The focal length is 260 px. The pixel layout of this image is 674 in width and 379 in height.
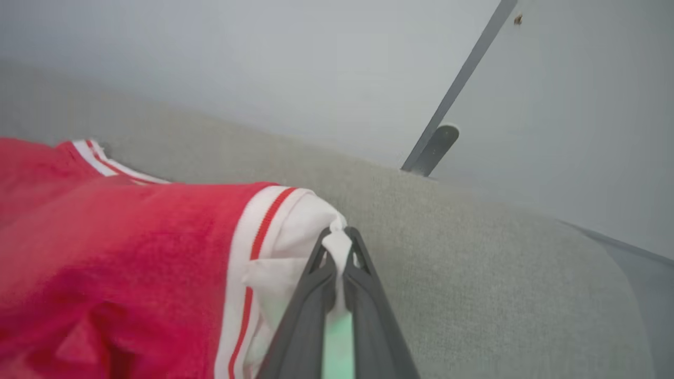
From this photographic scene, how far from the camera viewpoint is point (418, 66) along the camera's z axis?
1.124ft

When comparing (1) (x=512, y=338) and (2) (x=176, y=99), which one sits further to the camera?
(2) (x=176, y=99)

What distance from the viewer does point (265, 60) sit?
0.38 m

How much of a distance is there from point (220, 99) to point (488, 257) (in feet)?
1.52

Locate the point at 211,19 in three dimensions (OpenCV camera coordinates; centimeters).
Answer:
(-17.1, -26.0, 34.6)

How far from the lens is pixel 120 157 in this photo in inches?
9.83

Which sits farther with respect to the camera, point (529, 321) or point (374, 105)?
point (374, 105)

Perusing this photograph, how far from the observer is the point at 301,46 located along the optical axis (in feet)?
1.16

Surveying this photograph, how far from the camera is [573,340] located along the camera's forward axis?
7.65 inches

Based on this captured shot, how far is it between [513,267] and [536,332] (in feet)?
0.17

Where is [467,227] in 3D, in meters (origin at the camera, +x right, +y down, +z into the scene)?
(0.122, 0.017, 0.243)

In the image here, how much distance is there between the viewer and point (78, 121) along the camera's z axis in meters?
0.27

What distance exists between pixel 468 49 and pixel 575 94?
0.17 meters

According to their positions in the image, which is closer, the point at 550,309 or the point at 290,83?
the point at 550,309

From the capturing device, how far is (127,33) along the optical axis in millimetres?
385

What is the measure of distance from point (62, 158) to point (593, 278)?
0.49 meters

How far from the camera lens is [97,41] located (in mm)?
404
